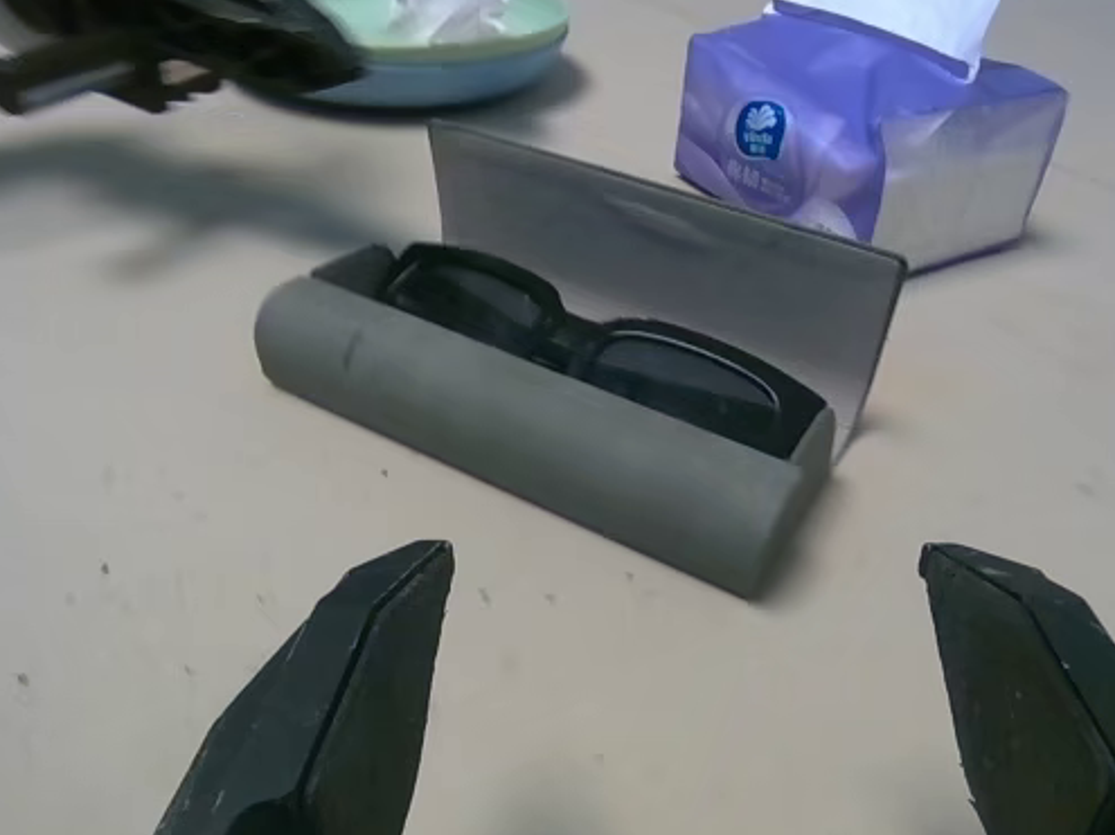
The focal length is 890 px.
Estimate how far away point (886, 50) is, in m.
0.325
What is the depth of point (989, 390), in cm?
28.0
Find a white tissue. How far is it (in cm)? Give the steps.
Pixel: (440, 1)
Endpoints: (395, 2), (505, 2)
Size in pixels = 505 − 395 = 110 px
Actual size ≈ 5.0 cm
Depth = focal length × actual size ÷ size in pixels = 890 × 5.0 ÷ 110 = 40.5 cm
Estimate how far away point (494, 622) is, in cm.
19.0
